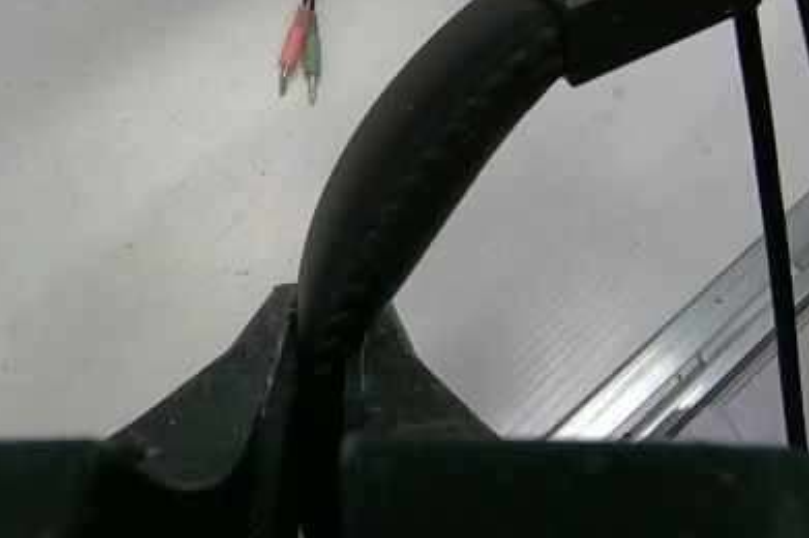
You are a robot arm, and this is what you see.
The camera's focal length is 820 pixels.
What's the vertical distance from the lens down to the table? 40.2 centimetres.
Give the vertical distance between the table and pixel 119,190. 0.0 centimetres.
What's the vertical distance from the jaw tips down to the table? 25.2 centimetres.
